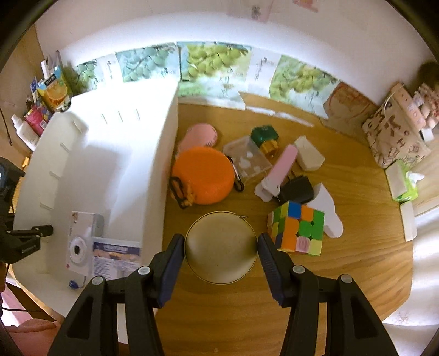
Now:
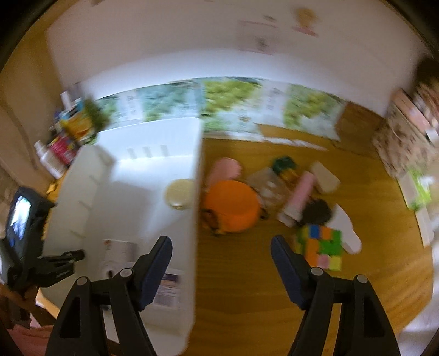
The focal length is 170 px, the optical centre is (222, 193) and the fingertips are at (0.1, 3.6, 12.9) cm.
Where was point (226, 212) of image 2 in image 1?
[197, 182]
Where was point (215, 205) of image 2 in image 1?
[185, 174]
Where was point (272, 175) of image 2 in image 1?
[252, 145]
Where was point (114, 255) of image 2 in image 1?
[80, 229]
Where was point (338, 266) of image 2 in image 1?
[318, 251]
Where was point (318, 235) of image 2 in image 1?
[299, 215]
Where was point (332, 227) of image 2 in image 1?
[314, 208]
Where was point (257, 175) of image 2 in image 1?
[235, 144]
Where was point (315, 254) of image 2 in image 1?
[294, 236]
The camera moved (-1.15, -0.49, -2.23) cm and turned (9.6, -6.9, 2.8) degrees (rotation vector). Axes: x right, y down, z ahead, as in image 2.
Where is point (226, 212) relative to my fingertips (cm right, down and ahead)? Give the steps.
Match in image 1: (197, 182)
Lens distortion: small
Corrected for the turn = (197, 182) rotated by (-9.6, 6.9, -2.8) degrees = (218, 211)
Disparity in x = 218 - 226 = -8 px, too small to triangulate
Depth ≈ 21.2 cm
Right of the camera = (x - centre x) * depth / focal length = (226 - 222) * 21.2 / 170 = 0.5 cm
Down from the camera = (y - centre y) * depth / focal length = (212 - 193) * 21.2 / 170 = 2.4 cm
Offset = (right, down, depth) - fingertips = (0.5, 2.4, 21.2) - (0.1, 3.6, 12.9) = (0.4, -1.2, 8.3) cm
If I closed now, would that point be between the fingertips? no
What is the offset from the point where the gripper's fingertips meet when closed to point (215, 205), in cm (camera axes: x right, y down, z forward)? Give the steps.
Match in image 1: (185, 174)
Lens distortion: small
Corrected for the turn = (185, 174) rotated by (-9.6, 6.9, -2.8) degrees = (206, 204)
Disparity in x = 206 - 215 = -9 px, too small to triangulate
Depth ≈ 21.7 cm
Right of the camera = (x - centre x) * depth / focal length = (215 - 222) * 21.7 / 170 = -0.9 cm
Down from the camera = (y - centre y) * depth / focal length = (205 - 193) * 21.7 / 170 = 1.5 cm
Offset = (right, down, depth) - fingertips = (-0.9, 1.5, 21.7) - (0.1, 3.6, 12.9) = (-1.0, -2.1, 8.8) cm
If I closed now, would that point be between the fingertips? no
